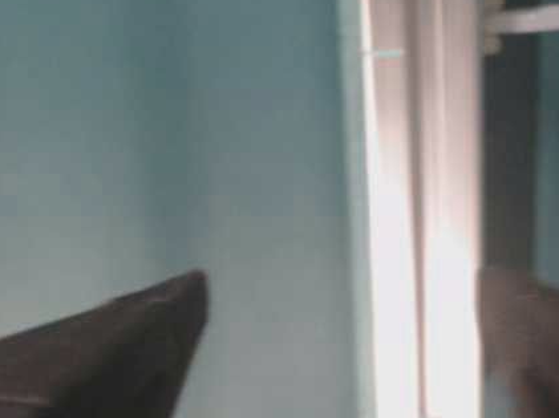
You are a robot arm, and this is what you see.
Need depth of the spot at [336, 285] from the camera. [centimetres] About 30 centimetres.
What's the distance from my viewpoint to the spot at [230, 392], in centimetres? About 32 centimetres.
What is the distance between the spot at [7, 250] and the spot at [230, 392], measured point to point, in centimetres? About 9 centimetres.
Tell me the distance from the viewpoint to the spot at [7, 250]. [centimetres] About 31 centimetres.
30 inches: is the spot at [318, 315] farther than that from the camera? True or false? False.
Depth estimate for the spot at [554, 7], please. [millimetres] About 250 millimetres.
